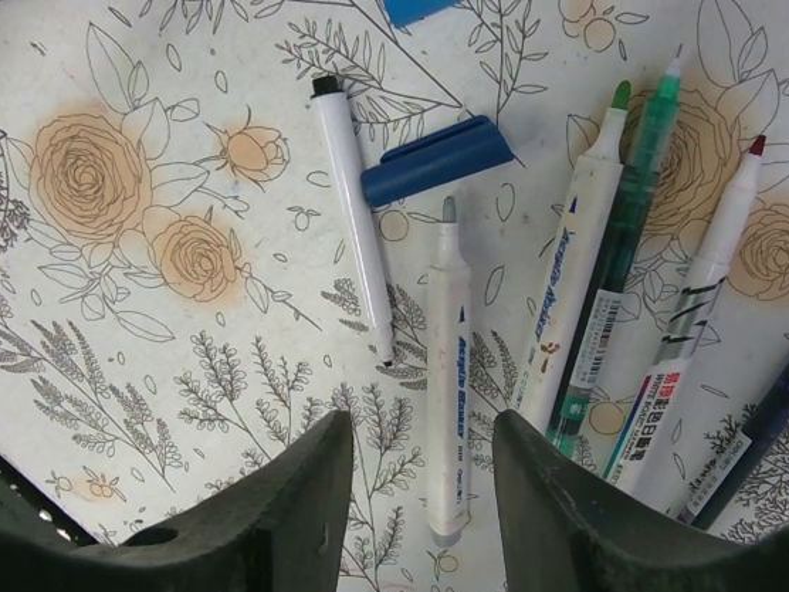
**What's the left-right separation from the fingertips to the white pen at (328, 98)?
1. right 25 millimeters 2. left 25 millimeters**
2

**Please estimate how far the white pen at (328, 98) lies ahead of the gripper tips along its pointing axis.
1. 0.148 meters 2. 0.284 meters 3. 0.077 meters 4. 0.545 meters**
3

